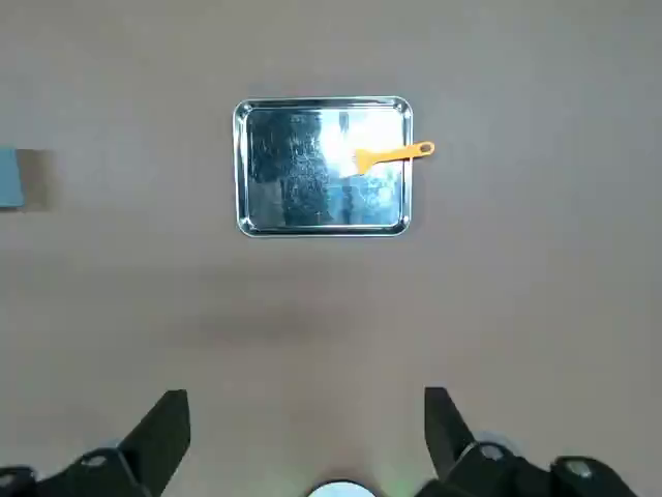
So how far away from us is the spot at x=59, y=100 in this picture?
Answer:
roughly 61 cm
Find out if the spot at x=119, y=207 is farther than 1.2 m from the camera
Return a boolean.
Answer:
false
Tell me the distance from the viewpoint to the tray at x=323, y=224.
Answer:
roughly 63 cm
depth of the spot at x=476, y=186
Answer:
roughly 61 cm
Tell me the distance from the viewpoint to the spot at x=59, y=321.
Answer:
roughly 67 cm
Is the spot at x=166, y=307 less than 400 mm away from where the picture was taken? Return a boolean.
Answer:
false
